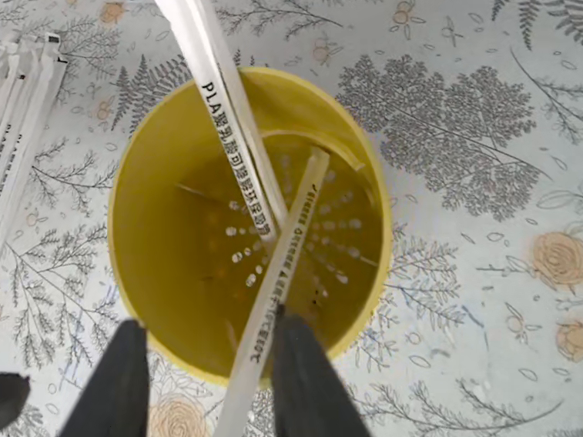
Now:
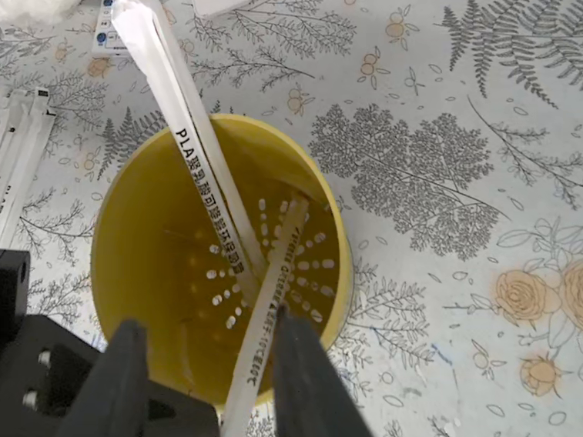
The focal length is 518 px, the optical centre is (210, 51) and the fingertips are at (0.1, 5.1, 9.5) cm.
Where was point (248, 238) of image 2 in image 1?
[273, 195]
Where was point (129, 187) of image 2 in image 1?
[148, 140]
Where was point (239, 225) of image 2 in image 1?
[265, 181]
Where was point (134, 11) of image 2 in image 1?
out of view
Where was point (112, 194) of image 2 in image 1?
[130, 147]
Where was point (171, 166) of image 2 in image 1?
[193, 118]
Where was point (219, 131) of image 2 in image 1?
[245, 82]
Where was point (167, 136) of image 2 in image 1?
[191, 86]
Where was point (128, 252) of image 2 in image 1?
[146, 207]
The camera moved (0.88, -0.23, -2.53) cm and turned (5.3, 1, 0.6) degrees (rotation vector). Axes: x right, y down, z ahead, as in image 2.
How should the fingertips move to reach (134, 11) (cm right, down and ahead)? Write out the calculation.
Match in image 1: out of view, so can't triangulate
Depth ~ 21.0 cm
Right of the camera = (x - centre x) * depth / focal length = (134 - 210) * 21.0 / 518 = -3.1 cm
Down from the camera = (y - centre y) * depth / focal length = (11 - 51) * 21.0 / 518 = -1.6 cm
Offset = (right, down, depth) - fingertips = (-3.1, -1.6, 21.0) - (0.1, 5.1, 9.5) = (-3.2, -6.7, 11.5) cm
Between the fingers? no
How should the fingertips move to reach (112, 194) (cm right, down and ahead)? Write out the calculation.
Match in image 1: (130, 147)
Lens distortion: small
With the camera's turn undone = (130, 147) rotated by (-5.3, -1, -0.6) degrees = (120, 199)
Parallax in x = 120 - 112 = 8 px, too small to triangulate
Depth ~ 24.6 cm
Right of the camera ~ -4.7 cm
Down from the camera ~ 6.3 cm
Offset = (right, down, depth) - fingertips = (-4.7, 6.3, 24.6) - (0.1, 5.1, 9.5) = (-4.8, 1.2, 15.1) cm
Between the fingers? no
